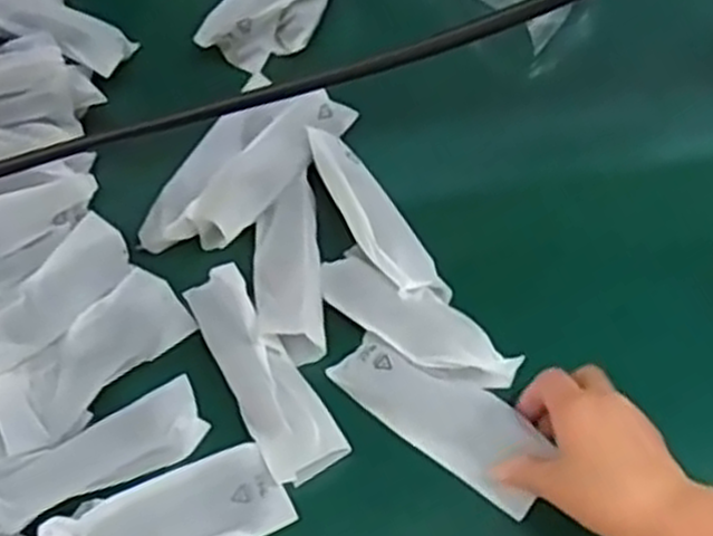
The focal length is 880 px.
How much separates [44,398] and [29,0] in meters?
0.331

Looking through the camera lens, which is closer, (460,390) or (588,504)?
(588,504)

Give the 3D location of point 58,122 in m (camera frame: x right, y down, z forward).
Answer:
(-0.215, -0.105, 0.651)

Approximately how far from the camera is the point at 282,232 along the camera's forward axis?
62.0 cm

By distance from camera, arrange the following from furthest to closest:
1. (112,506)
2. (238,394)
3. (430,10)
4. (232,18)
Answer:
(430,10) > (232,18) > (238,394) > (112,506)

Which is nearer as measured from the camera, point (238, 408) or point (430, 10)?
point (238, 408)

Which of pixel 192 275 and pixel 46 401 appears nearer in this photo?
pixel 46 401

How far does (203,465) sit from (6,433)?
116 millimetres

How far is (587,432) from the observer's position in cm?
47.8

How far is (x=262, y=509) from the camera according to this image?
1.755 ft

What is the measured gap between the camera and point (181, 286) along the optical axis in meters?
0.621

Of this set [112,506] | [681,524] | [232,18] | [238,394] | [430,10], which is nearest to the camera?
[681,524]

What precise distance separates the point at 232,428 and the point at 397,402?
0.354ft

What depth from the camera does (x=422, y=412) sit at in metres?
0.554

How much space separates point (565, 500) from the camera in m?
0.490

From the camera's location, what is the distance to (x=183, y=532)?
51.3 cm

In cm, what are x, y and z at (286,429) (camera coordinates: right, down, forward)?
(-4.4, 10.1, 55.0)

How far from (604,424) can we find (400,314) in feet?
0.516

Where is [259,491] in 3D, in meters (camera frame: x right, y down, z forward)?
(-0.059, 0.137, 0.537)

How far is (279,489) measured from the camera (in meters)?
0.542

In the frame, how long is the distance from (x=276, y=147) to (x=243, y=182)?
0.035 metres

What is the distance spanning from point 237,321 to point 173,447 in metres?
0.090

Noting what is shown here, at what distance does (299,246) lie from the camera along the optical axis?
0.610 meters
